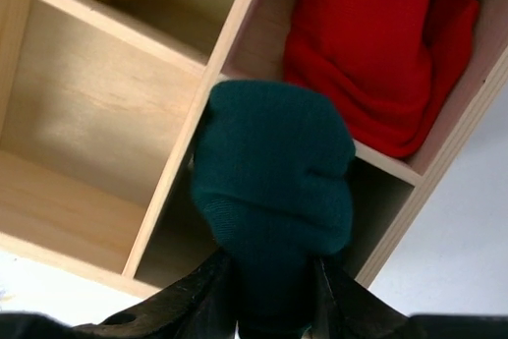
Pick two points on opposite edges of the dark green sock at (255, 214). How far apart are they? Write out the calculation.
Real span ~ 4.8 cm
Opposite edges: (201, 212), (350, 219)
Apparent span = sqrt((350 - 201)**2 + (219 - 212)**2) = 149 px
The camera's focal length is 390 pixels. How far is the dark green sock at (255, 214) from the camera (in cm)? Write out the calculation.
Depth = focal length * real span / apparent span = 390 * 4.8 / 149 = 12.6 cm
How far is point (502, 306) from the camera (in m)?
0.219
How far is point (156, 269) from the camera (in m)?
0.134
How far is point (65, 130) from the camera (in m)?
0.159
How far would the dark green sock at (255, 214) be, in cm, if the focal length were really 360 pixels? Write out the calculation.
Depth = focal length * real span / apparent span = 360 * 4.8 / 149 = 11.6 cm
